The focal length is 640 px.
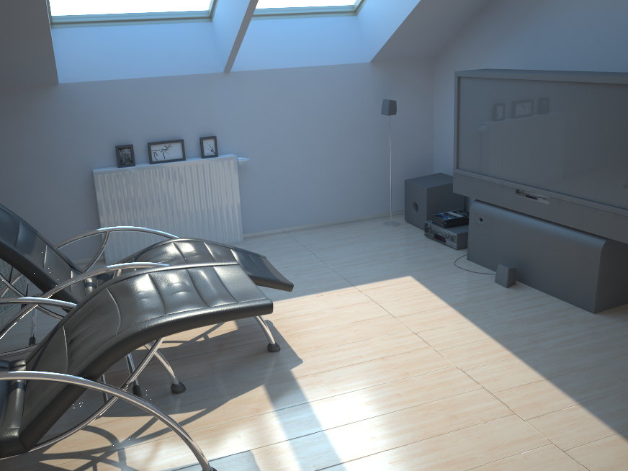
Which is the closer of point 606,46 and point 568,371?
point 568,371

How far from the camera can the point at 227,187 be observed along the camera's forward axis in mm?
5562

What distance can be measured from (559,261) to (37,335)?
3.42m

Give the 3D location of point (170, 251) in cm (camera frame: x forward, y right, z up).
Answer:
(392, -89, -10)

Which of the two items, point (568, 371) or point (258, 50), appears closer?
point (568, 371)

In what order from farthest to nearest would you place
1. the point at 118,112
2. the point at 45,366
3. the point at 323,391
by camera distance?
the point at 118,112
the point at 323,391
the point at 45,366

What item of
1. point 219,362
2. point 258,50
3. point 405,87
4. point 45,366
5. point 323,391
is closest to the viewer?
point 45,366

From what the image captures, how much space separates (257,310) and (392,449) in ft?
2.85

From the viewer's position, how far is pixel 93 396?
11.0ft

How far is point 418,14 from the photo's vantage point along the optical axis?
514 cm

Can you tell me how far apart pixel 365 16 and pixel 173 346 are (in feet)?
11.7

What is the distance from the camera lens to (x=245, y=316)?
262 cm

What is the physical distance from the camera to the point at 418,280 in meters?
4.70

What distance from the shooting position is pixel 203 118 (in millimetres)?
5448

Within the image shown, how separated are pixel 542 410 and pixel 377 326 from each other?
1189 mm

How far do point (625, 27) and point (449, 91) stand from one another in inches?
80.6

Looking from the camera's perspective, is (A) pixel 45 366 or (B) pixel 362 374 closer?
(A) pixel 45 366

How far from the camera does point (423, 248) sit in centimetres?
537

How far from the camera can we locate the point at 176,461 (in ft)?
9.17

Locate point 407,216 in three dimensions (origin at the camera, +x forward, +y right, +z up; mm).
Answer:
(6104, 895, 183)

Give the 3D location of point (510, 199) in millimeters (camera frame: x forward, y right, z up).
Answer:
(4581, 1399, 255)

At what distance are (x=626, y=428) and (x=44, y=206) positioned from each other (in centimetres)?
438

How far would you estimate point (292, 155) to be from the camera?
19.2 ft
